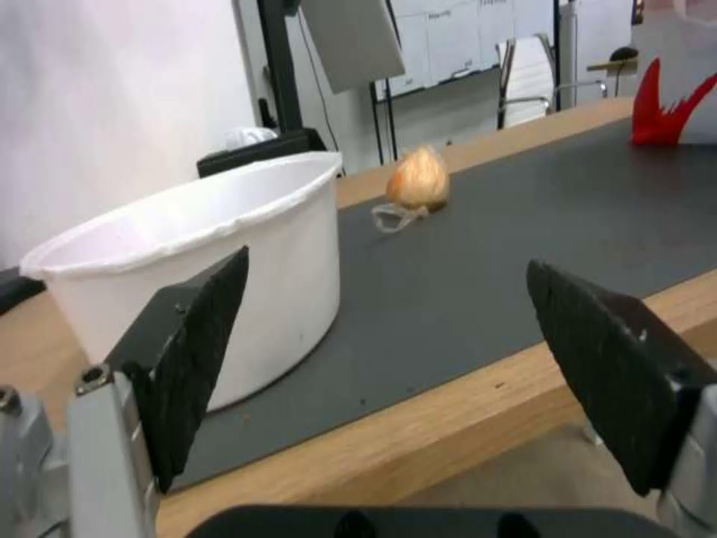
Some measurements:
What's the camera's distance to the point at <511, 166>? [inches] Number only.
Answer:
22.2
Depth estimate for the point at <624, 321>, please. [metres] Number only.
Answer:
0.084
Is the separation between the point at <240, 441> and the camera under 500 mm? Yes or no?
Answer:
yes
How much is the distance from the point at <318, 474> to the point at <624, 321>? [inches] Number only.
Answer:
5.9
